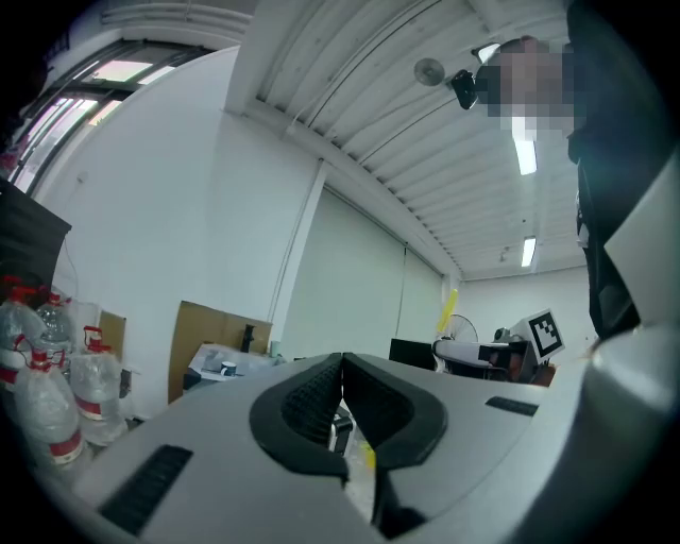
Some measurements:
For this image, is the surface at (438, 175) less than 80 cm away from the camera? no
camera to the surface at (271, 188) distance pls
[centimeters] I'd say 122.3 cm.
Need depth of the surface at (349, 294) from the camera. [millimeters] That's 1850 mm.
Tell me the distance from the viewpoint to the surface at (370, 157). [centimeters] The camera is 172.0 cm from the surface at (370, 157).
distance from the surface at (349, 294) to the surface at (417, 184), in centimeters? Close to 179.1 cm.
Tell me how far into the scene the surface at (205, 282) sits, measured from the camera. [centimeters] Maybe 85.6 cm.
